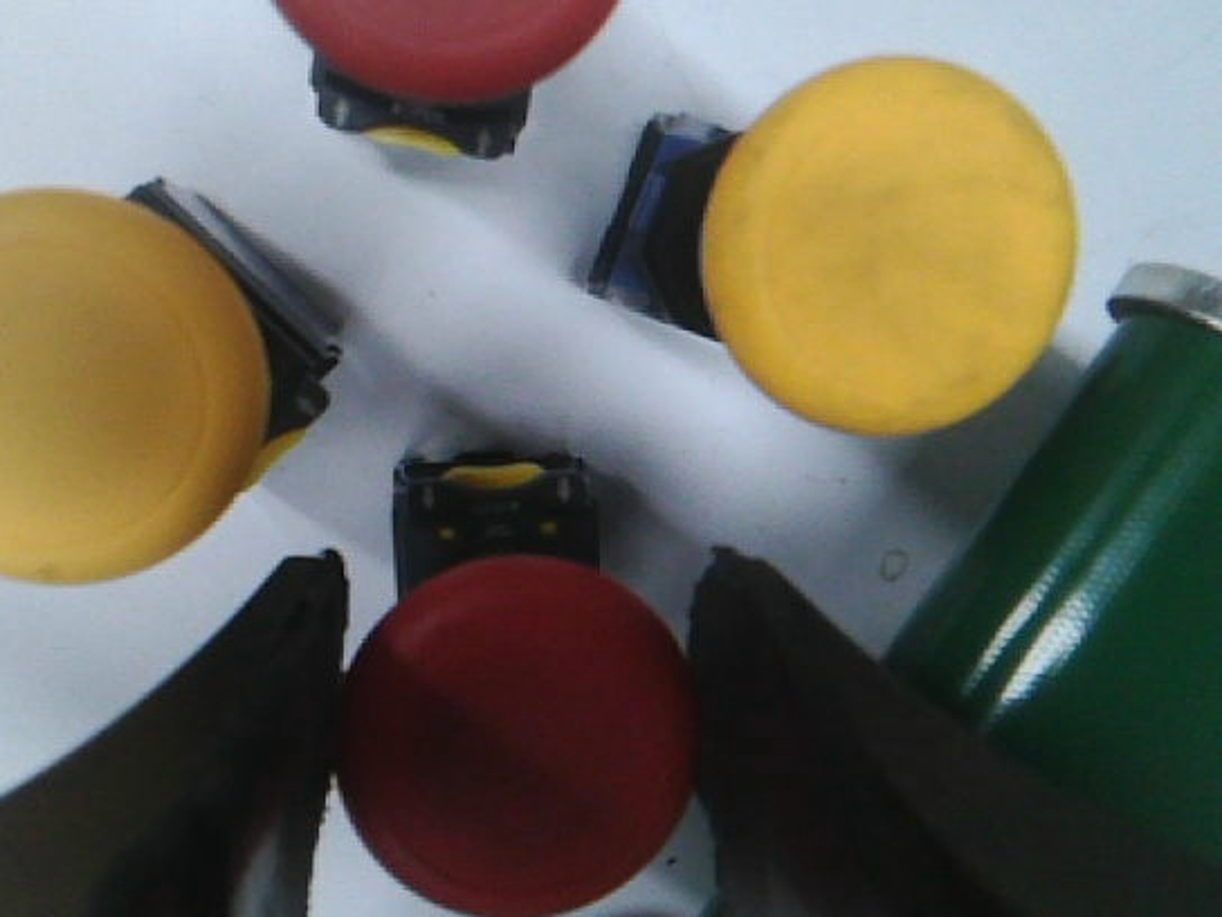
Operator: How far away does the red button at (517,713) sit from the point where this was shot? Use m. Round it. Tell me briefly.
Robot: The red button at (517,713) lies at roughly 0.11 m from the camera.
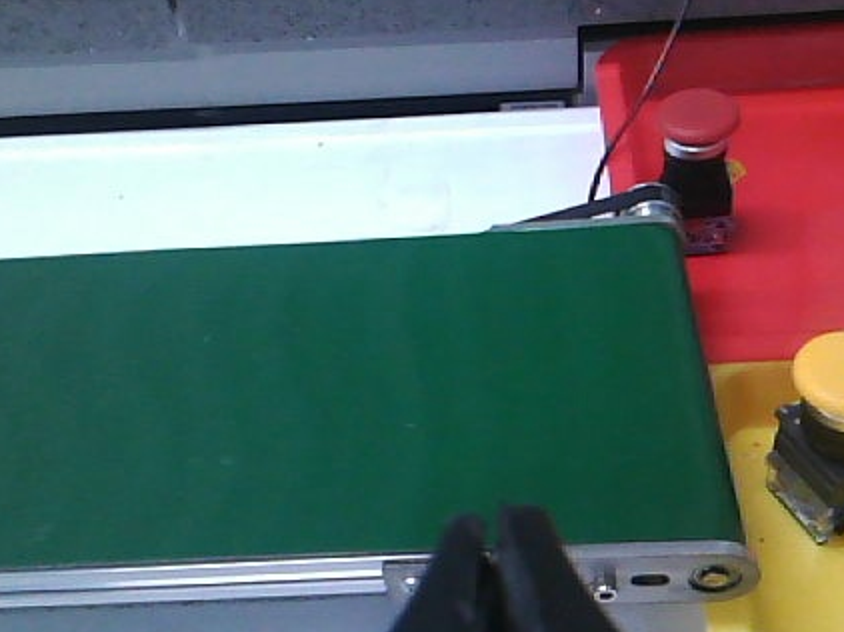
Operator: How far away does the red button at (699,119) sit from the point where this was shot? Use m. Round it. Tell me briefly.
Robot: The red button at (699,119) lies at roughly 0.44 m from the camera.
